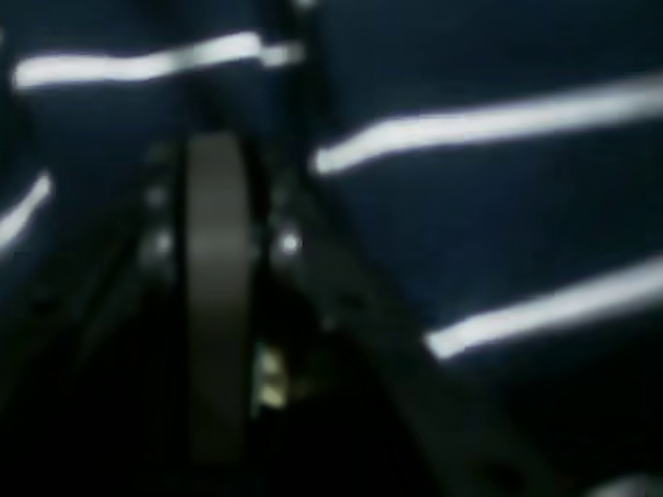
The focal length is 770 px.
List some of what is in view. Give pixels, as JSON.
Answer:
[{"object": "t-shirt", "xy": [560, 62]}]

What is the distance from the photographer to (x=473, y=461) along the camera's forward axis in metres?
0.07

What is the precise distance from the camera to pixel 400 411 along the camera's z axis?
7.0 centimetres

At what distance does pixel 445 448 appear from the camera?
0.219 ft

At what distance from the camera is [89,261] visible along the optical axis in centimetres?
8.8
